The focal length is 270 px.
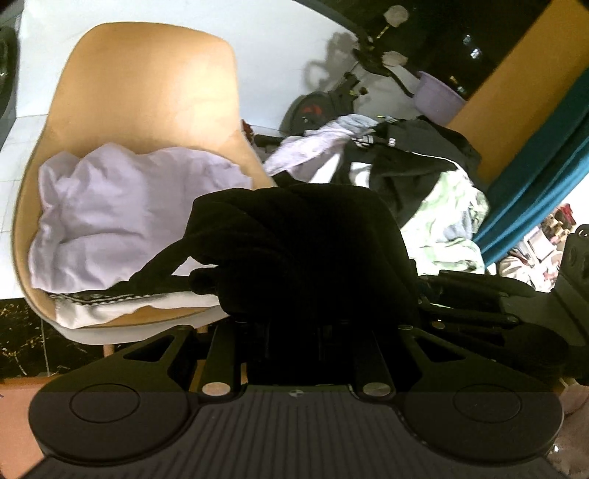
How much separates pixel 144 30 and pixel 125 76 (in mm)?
101

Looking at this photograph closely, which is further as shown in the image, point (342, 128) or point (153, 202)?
point (342, 128)

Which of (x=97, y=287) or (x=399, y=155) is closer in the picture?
(x=97, y=287)

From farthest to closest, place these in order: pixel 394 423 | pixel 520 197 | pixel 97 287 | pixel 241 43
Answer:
pixel 241 43 → pixel 520 197 → pixel 97 287 → pixel 394 423

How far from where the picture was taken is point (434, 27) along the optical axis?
1.215 meters

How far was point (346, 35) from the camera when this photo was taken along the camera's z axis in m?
1.312

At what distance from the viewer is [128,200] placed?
13.82 inches

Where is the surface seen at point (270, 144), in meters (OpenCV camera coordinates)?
(-0.155, -0.637, 1.668)

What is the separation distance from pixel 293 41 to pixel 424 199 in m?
1.348

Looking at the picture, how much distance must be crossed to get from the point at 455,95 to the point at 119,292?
112.7 centimetres

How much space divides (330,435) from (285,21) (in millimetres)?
1659

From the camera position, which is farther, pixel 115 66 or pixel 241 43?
pixel 241 43

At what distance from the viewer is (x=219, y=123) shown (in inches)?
21.50

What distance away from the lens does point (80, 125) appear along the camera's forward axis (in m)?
0.365

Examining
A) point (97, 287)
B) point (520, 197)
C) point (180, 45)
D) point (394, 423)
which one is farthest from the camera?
point (520, 197)

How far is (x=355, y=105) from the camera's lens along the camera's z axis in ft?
4.618

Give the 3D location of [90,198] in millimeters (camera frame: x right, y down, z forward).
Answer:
(-305, -68, 322)

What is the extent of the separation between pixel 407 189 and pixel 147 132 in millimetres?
537

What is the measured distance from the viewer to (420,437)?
0.040 meters

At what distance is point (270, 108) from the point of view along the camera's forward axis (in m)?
1.646

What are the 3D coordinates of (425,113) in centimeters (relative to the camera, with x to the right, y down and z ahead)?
(50.6, -50.6, 88.9)

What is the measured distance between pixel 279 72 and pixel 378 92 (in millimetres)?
627

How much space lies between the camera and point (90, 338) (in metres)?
0.331
